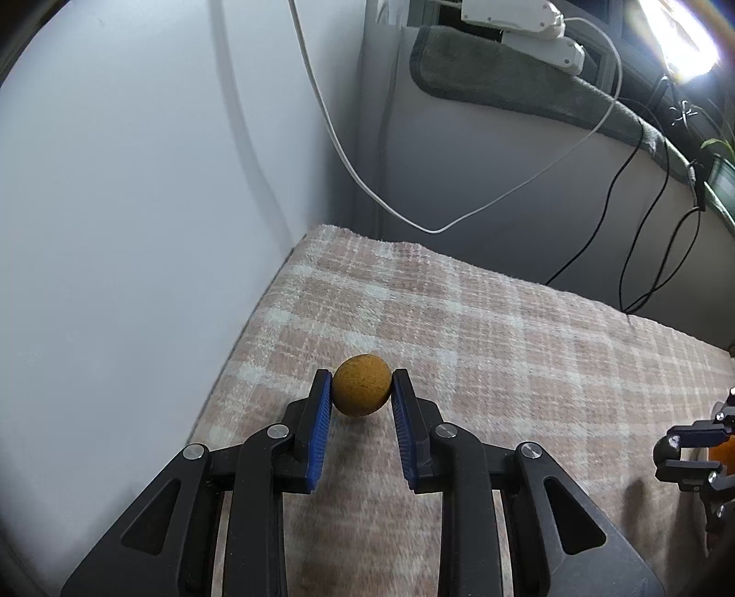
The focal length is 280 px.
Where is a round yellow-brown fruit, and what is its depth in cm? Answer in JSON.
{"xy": [361, 382], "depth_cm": 10.8}
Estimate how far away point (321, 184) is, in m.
0.231
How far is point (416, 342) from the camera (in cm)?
16.2
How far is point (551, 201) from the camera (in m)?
0.273
